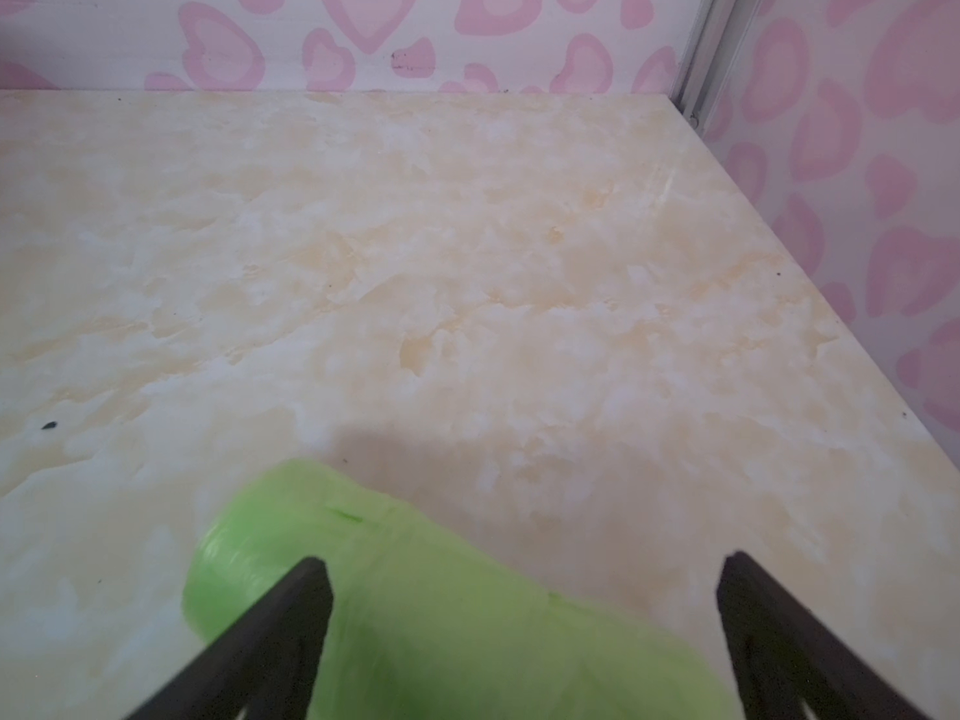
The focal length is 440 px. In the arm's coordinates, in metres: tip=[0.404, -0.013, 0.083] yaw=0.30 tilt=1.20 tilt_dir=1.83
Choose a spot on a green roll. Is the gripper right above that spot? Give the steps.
Green roll: pixel (452, 640)
Where the gripper would land: (510, 608)
Error right in the picture ≈ -0.015 m
Error up in the picture ≈ -0.007 m
Picture right, in the arm's axes = (cos(yaw), sin(yaw)) = (cos(0.30), sin(0.30)) = (0.955, 0.296)
Picture up, in the arm's axes = (-sin(yaw), cos(yaw)) = (-0.296, 0.955)
Move = error right × picture right + error up × picture up = -0.015 × (0.955, 0.296) + (-0.007) × (-0.296, 0.955) = (-0.012, -0.011) m
New position = tip + move = (0.404, -0.013) + (-0.012, -0.011) = (0.392, -0.024) m
Distance to move = √((-0.012)² + (-0.011)²) = 0.016 m
Lined up (within 0.02 m)? 0.016 < 0.02, so yes
